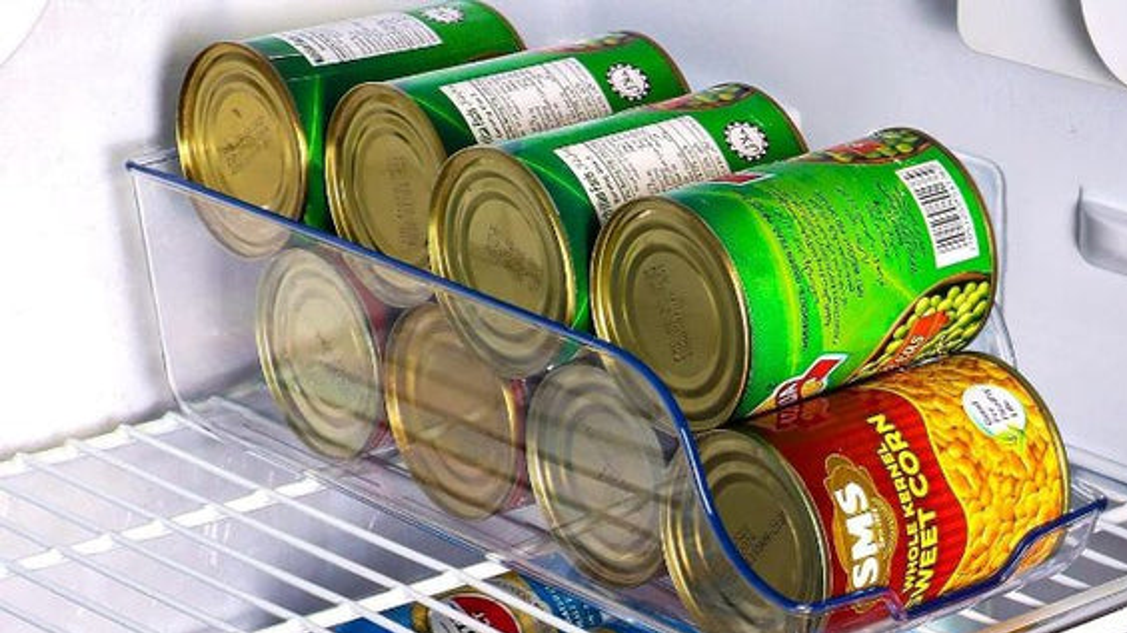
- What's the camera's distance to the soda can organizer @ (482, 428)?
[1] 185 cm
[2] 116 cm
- [2]
